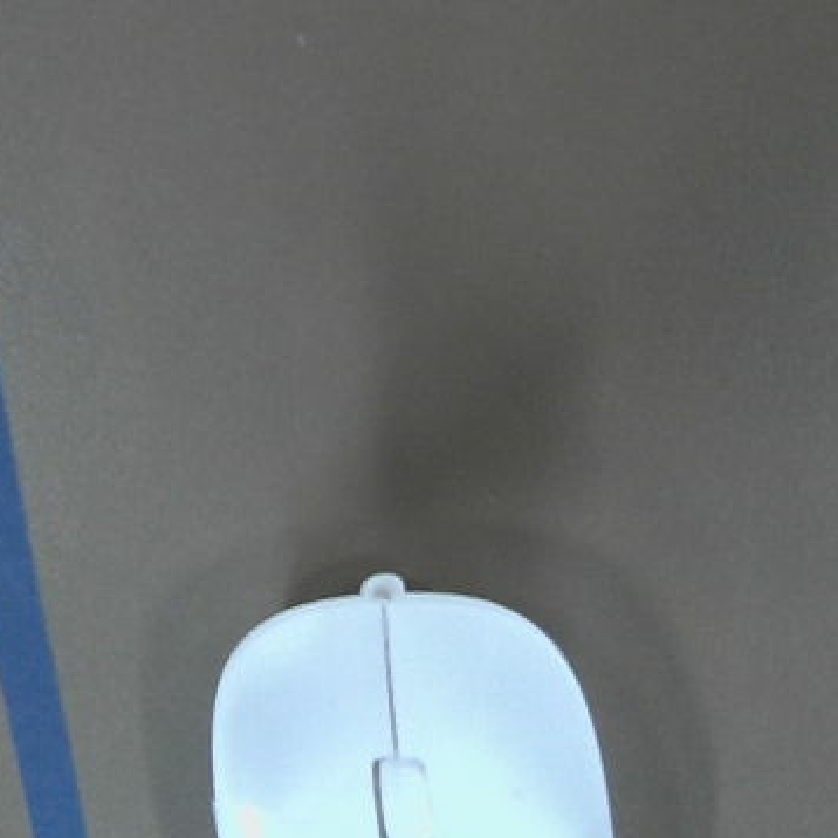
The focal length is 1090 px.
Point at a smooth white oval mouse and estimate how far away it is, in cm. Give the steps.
Location: (406, 752)
Opposite edges: (214, 737), (595, 737)
Span in the image = 595 − 214 = 381 px
Physical span ≈ 5.5 cm
Distance from the camera = focal length × physical span ÷ span in the image = 1090 × 5.5 ÷ 381 = 15.7 cm
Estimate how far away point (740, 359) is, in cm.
14.7
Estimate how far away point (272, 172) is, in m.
0.145
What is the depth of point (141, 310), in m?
0.155
